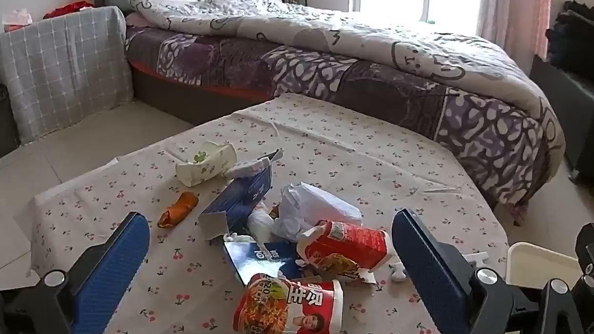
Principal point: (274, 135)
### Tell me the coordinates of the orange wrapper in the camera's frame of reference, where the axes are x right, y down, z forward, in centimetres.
(-12.4, 10.3, 37.7)

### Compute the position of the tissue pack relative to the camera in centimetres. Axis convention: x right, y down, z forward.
(-9.5, 4.6, 43.8)

